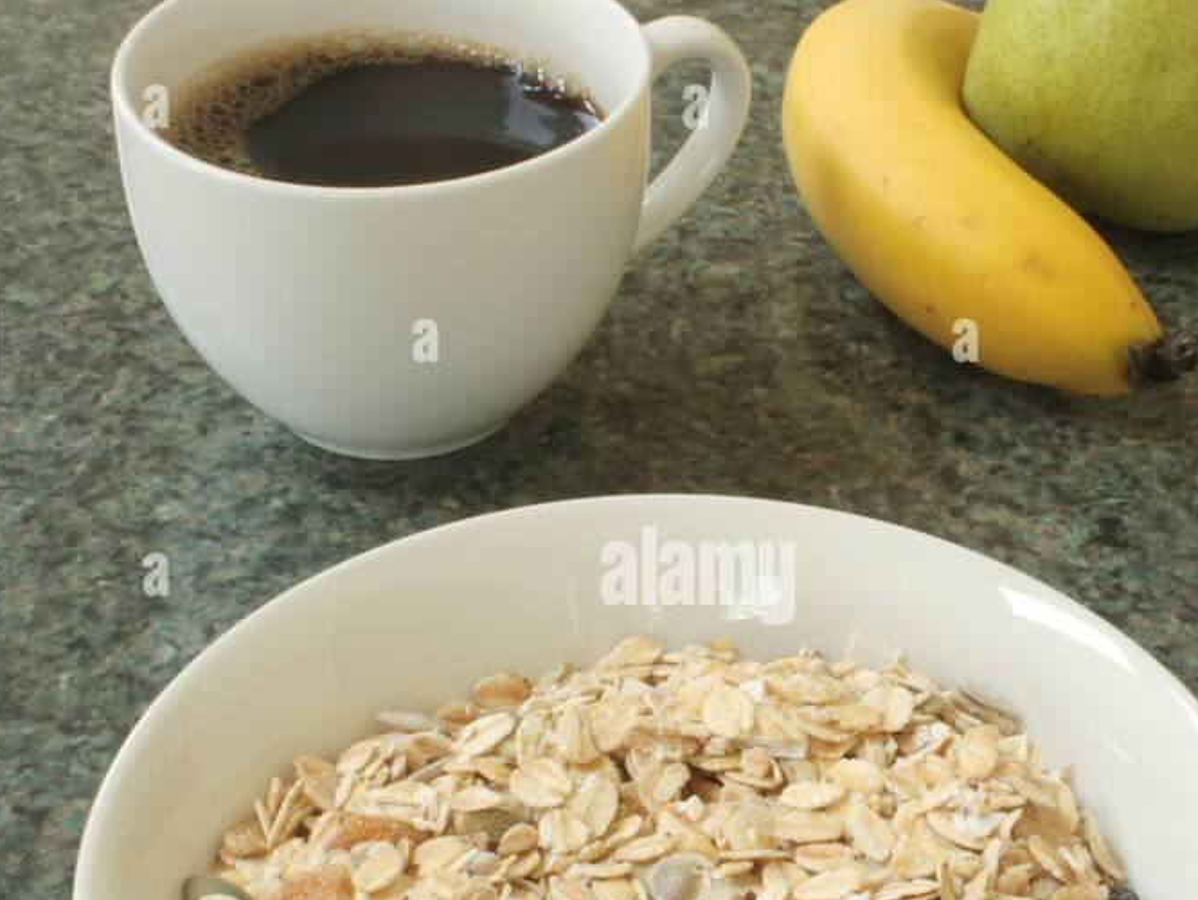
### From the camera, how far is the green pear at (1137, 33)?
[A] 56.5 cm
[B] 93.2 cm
[A] 56.5 cm

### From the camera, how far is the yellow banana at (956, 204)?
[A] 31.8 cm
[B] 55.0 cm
[B] 55.0 cm

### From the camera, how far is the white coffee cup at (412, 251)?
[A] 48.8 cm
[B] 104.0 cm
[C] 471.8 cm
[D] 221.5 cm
[A] 48.8 cm

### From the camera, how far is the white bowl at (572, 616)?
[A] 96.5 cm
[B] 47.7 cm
[B] 47.7 cm

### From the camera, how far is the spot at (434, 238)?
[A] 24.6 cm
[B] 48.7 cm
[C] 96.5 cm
[B] 48.7 cm

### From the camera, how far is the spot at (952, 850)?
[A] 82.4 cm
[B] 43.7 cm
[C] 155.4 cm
[B] 43.7 cm

